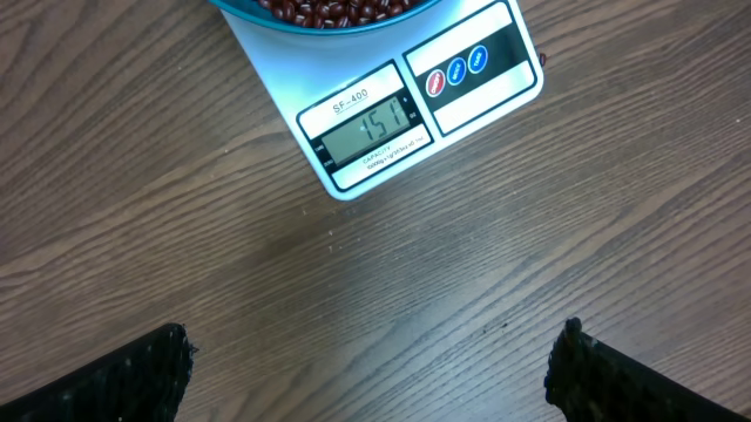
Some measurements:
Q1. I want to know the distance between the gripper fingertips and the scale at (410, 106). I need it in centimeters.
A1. 17.0cm in a straight line.

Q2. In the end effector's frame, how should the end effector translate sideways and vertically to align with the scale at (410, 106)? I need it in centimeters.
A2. It's 2.0cm to the right and 2.8cm up.

